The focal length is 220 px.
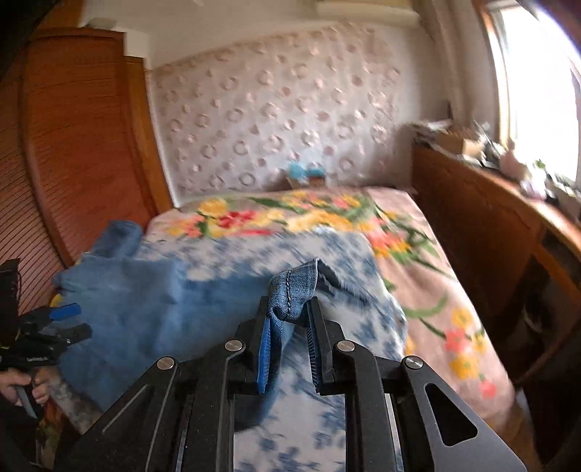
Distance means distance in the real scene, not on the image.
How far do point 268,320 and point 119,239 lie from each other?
523mm

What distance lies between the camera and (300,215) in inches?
42.00

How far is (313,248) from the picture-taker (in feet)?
1.302

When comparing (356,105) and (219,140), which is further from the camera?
(219,140)

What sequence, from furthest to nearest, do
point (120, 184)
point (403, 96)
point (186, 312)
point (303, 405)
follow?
point (403, 96) → point (120, 184) → point (186, 312) → point (303, 405)

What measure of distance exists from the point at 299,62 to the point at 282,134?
66.5 cm

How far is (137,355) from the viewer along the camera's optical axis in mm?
213

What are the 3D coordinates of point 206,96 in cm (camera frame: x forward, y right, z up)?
(155.6, -70.9, 131.9)

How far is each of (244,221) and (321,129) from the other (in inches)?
44.88

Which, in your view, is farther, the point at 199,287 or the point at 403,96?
the point at 403,96

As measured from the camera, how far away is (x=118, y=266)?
316mm

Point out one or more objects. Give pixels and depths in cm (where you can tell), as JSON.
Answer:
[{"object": "wooden wardrobe", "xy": [73, 145]}, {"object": "pants", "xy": [298, 280]}, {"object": "blue-and-white flowered cover", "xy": [291, 418], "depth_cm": 16.8}]

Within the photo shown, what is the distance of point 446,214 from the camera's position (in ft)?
4.148

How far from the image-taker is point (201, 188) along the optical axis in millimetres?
2065

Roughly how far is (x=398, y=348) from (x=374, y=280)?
0.373 feet

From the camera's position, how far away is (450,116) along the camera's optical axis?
132.5cm

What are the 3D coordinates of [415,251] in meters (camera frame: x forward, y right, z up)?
(0.731, 0.463, -0.014)

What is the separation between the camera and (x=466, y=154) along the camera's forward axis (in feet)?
3.273
